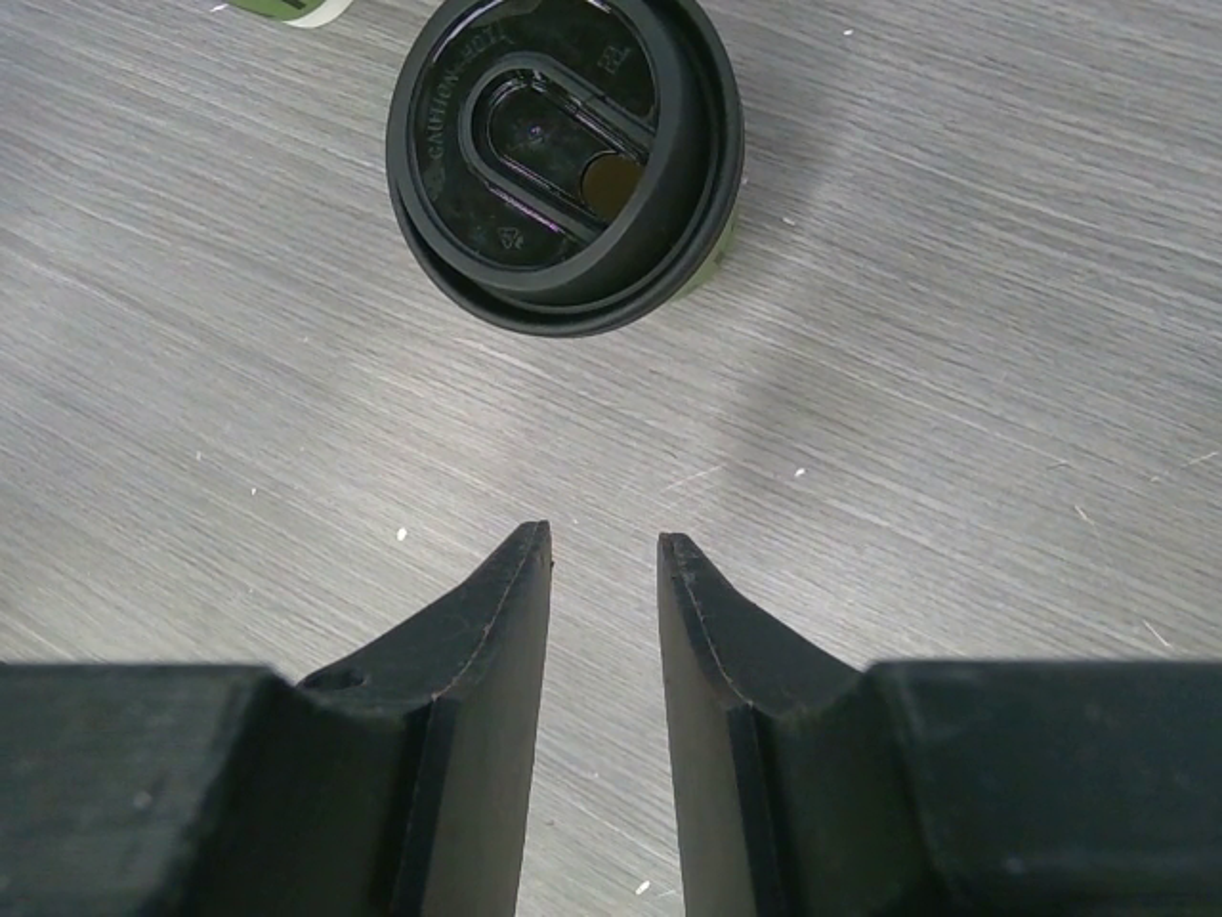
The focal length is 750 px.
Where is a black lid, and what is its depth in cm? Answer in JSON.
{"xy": [566, 132], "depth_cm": 16.6}
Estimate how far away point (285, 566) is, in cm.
35.2
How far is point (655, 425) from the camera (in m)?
0.29
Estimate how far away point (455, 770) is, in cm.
6.3
